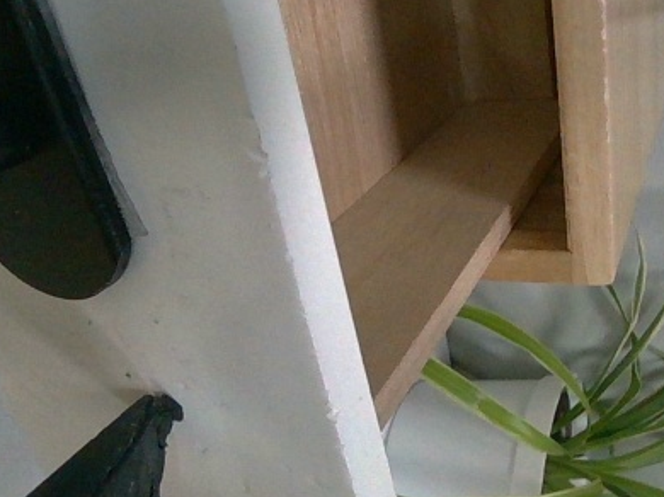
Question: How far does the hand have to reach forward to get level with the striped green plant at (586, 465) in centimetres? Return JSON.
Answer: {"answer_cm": 25.9}

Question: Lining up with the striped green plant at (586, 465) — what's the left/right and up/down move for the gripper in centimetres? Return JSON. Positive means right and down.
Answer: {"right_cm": 14.7, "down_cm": 29.8}

